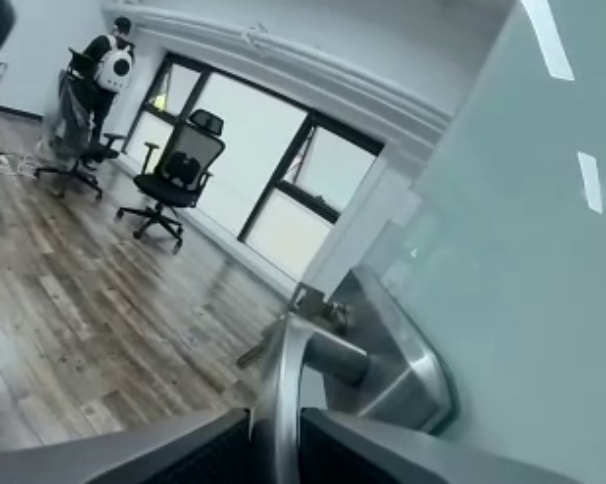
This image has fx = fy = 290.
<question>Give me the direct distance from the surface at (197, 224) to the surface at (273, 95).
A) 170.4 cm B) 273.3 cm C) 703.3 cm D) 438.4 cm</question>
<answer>A)</answer>
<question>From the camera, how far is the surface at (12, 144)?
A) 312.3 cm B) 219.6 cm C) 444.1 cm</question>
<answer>B)</answer>
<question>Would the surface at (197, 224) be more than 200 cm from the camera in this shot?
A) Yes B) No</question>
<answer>A)</answer>
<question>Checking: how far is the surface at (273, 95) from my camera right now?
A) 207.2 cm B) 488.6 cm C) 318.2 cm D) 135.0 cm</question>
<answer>C)</answer>
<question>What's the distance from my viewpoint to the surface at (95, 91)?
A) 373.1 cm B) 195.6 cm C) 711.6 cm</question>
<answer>B)</answer>
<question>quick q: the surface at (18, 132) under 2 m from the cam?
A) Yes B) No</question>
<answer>B)</answer>
